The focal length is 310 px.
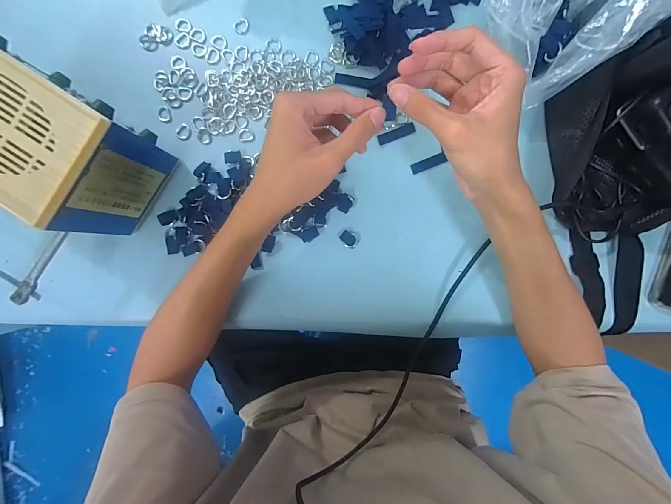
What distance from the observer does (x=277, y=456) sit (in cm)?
37.6

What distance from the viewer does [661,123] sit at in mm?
304

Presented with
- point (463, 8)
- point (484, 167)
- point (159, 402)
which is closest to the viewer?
point (484, 167)

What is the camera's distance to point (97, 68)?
0.37 metres

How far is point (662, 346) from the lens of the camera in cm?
67.7

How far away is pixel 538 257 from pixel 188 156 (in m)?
0.40

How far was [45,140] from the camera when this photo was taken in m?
0.26

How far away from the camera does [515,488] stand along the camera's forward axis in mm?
295

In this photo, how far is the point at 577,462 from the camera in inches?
10.37

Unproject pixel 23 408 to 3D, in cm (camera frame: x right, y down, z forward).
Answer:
(-119.8, 60.2, 117.7)

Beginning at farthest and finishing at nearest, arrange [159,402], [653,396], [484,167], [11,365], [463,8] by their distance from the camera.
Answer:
[653,396] → [11,365] → [463,8] → [159,402] → [484,167]

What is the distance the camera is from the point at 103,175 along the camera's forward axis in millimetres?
280

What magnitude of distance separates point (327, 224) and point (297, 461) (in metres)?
0.30

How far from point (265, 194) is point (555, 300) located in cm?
29.7

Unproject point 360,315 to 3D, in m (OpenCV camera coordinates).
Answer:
(0.031, 0.078, 0.377)

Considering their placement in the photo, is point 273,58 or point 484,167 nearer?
point 484,167

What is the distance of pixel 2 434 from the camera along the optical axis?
1.14 metres

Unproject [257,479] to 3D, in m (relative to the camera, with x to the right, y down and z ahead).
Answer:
(-0.082, 0.237, 0.321)

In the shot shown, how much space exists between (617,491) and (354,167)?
1.216 feet

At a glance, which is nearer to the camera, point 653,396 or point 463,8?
point 463,8

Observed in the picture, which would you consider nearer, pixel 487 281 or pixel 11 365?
pixel 487 281

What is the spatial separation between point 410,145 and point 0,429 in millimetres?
1720

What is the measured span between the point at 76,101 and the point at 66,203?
0.09 meters
